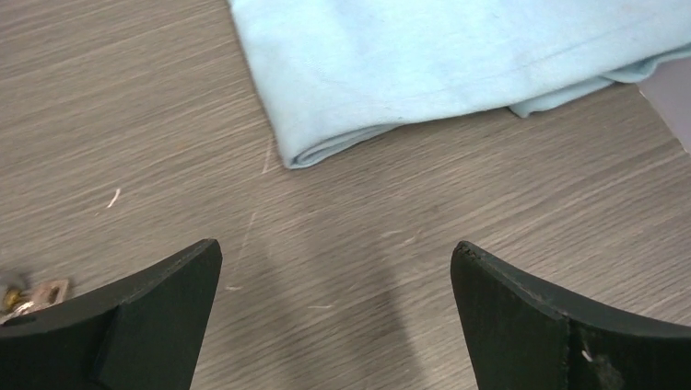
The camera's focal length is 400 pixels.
**camera to the spot at <491, 378> distance pls**
Roughly 4.3 inches

**What is the distance between the camera and the spot at <267, 108>?**
Roughly 9.2 inches

**the spot at <153, 60> or the spot at <477, 86> nearer to camera**
The spot at <477, 86>

**What distance separates the spot at <204, 249> from the camera?**
Roughly 5.3 inches

